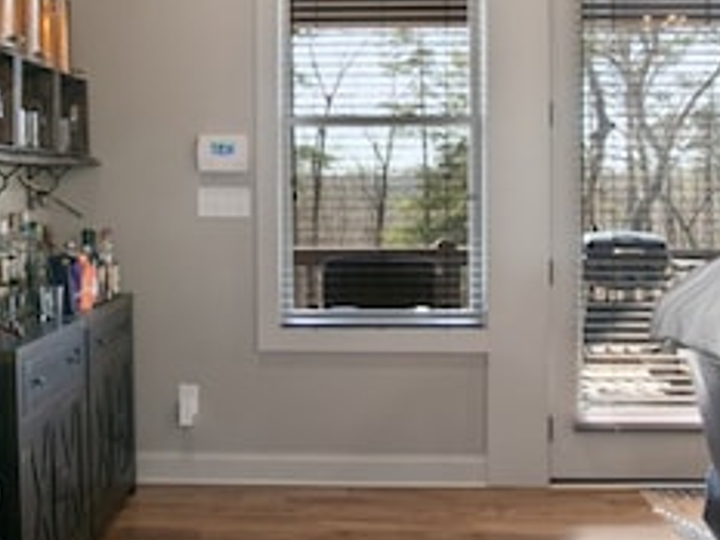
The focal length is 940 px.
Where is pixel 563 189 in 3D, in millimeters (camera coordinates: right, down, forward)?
(845, -356, 4078)

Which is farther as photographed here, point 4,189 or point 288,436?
point 288,436

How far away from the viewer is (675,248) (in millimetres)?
4147

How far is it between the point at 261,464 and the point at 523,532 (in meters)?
1.13

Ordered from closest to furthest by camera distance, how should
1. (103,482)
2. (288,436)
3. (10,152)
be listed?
(10,152)
(103,482)
(288,436)

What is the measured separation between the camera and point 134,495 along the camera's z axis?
3890 millimetres

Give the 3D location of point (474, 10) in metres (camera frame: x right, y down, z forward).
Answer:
(0.48, -1.12, 4.01)

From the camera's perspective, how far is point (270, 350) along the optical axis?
4.05m

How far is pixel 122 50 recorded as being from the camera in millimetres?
3928

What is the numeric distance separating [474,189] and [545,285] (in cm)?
50

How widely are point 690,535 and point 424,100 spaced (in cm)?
195

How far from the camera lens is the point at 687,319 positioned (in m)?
2.65

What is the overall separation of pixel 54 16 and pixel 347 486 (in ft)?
7.39

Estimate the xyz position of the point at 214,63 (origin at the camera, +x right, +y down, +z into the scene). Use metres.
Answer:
(-0.63, -0.90, 3.94)

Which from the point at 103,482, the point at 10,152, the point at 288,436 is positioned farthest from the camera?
the point at 288,436

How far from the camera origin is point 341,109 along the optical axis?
13.3ft

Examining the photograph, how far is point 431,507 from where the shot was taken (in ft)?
12.6

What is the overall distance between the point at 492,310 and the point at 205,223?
1.27m

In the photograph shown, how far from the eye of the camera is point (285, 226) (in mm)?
4069

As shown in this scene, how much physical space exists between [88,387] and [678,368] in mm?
2495

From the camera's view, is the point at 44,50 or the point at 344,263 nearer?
the point at 44,50

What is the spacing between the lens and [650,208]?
4.13 metres

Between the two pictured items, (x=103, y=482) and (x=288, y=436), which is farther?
(x=288, y=436)
